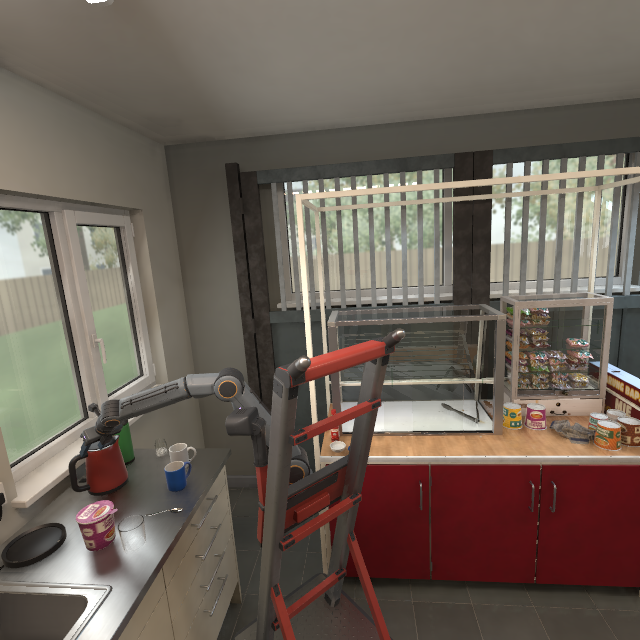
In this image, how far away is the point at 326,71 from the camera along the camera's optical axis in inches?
64.55

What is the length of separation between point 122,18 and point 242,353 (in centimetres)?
204.4

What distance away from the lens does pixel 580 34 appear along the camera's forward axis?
1.466 meters

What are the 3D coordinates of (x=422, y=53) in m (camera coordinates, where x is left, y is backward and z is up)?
(-0.413, -1.535, 1.073)

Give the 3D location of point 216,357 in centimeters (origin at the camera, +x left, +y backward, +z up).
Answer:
(78.1, -287.7, -28.3)

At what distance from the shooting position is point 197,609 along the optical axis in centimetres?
155.7

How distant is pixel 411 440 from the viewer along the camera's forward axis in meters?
2.070

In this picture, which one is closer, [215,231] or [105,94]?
[105,94]

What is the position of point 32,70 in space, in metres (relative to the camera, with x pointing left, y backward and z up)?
(1.105, -1.466, 0.959)

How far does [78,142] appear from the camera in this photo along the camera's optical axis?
1.804 metres

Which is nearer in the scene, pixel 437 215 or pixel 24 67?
pixel 24 67

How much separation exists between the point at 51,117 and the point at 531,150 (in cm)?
248.8

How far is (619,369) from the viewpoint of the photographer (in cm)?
223.1

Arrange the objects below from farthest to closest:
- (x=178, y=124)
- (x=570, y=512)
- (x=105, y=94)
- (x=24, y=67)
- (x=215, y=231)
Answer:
(x=215, y=231)
(x=178, y=124)
(x=570, y=512)
(x=105, y=94)
(x=24, y=67)

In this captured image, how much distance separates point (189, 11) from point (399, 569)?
8.423 ft

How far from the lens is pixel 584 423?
213.0 cm

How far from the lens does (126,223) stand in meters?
2.251

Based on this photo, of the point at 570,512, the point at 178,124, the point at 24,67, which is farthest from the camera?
the point at 178,124

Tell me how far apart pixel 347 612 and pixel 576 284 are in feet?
7.377

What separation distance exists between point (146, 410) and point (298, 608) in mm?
1007

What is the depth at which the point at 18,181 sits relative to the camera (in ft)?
4.848

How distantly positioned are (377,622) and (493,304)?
1.833 metres

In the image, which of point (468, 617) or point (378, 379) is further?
point (468, 617)
